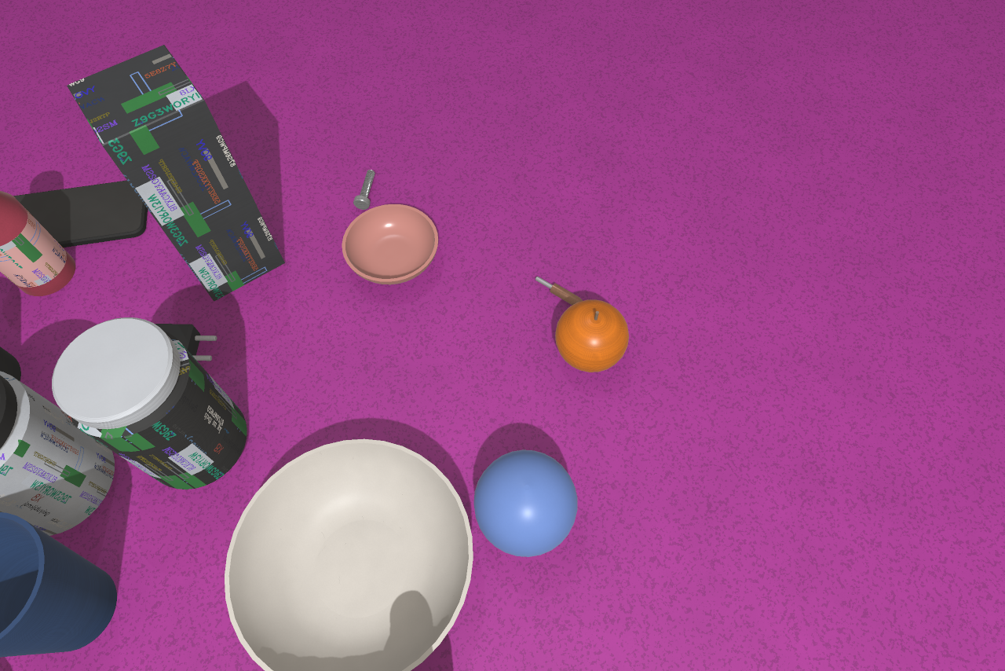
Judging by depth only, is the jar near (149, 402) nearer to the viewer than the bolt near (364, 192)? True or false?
true

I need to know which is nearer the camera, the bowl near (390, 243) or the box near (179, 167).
the box

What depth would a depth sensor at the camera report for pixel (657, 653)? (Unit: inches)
18 in

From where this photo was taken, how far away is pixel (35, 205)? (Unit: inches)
26 in

